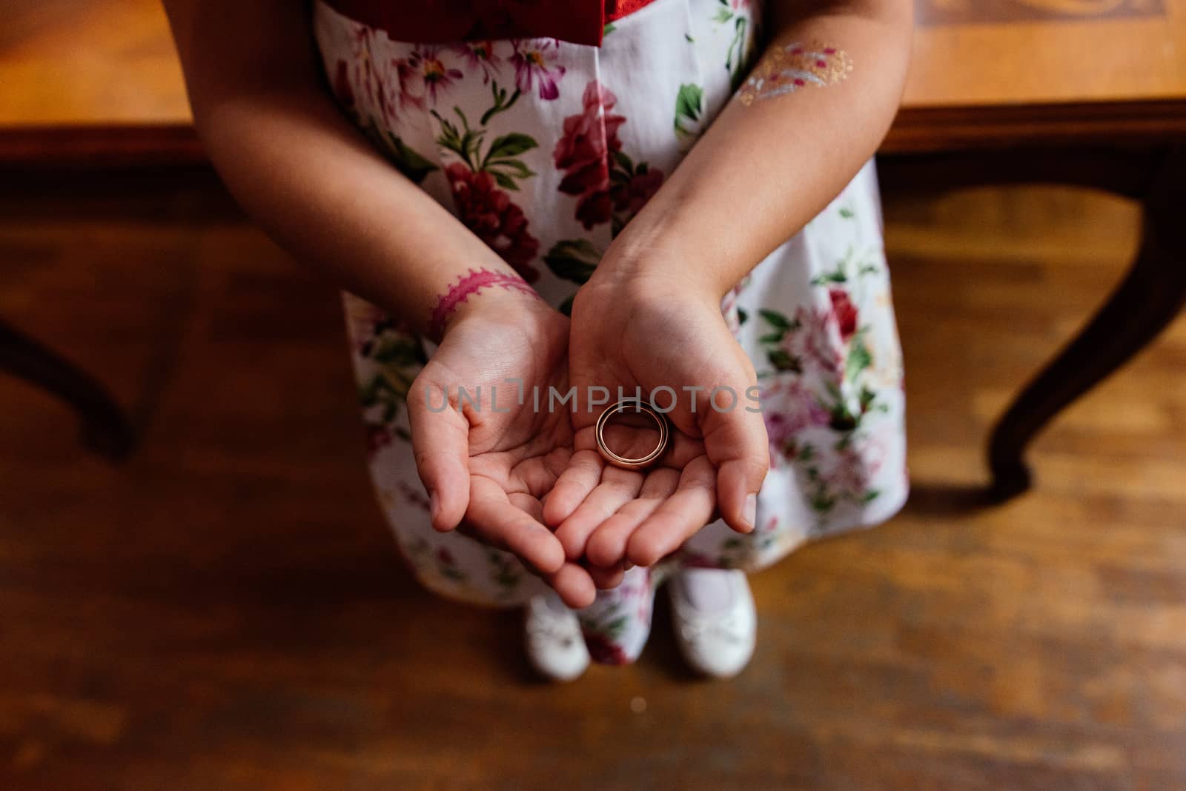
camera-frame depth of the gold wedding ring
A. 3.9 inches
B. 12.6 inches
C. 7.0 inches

B

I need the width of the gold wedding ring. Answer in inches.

0.8 inches

